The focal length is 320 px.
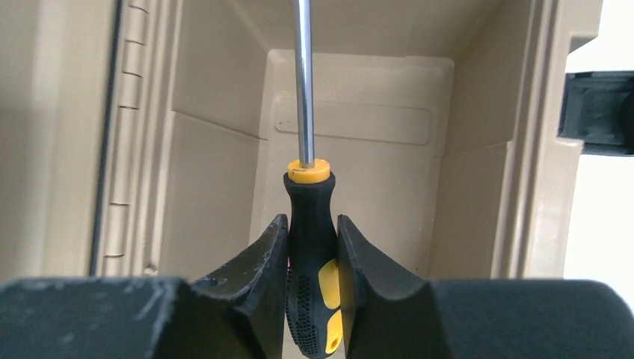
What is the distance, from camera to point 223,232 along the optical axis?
0.285 meters

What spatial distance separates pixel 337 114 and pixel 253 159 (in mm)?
101

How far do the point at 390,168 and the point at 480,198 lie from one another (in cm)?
13.7

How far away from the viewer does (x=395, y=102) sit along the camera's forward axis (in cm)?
33.5

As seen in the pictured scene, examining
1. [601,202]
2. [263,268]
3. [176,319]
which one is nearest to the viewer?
[176,319]

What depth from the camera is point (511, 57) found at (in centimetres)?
18.6

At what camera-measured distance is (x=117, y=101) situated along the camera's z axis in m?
0.186

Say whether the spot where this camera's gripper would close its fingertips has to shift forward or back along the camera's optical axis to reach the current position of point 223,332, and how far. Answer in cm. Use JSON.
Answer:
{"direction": "back", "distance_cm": 10.2}

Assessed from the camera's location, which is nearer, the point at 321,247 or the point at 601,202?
the point at 321,247

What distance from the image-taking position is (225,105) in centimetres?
26.9

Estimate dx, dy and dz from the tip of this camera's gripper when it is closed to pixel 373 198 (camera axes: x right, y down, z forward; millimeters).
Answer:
(60, -1, 190)

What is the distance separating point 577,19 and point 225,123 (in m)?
0.237

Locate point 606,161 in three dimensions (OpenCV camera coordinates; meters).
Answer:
(0.279, -0.021, 0.308)

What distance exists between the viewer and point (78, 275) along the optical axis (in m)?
0.183

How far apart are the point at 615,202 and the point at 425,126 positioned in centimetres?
19.3

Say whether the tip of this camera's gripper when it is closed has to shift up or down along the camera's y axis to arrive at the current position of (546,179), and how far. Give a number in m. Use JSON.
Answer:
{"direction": "up", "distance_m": 0.019}

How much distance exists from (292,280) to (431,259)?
0.226 m

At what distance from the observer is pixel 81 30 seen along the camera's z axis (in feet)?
0.584

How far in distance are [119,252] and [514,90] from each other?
24.6 centimetres

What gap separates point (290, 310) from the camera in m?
0.135

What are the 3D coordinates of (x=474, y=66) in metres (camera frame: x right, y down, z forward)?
(0.125, -0.093, 0.255)

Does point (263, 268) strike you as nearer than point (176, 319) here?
No

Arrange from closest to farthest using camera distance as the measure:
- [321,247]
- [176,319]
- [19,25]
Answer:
[176,319] → [321,247] → [19,25]

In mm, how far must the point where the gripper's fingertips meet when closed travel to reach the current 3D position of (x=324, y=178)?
26

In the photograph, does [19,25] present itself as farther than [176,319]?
Yes

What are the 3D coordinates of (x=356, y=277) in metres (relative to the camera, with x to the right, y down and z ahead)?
(0.010, 0.024, 0.082)

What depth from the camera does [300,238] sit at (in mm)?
133
